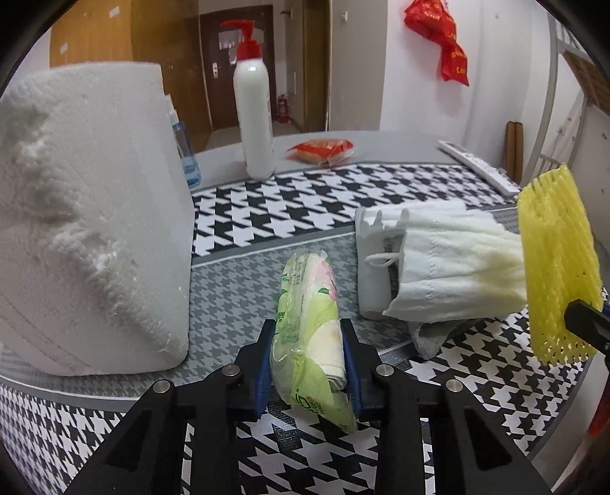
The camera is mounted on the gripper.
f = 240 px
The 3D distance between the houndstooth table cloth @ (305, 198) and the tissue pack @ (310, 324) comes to 7 in.
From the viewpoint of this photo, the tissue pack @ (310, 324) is 4 in away.
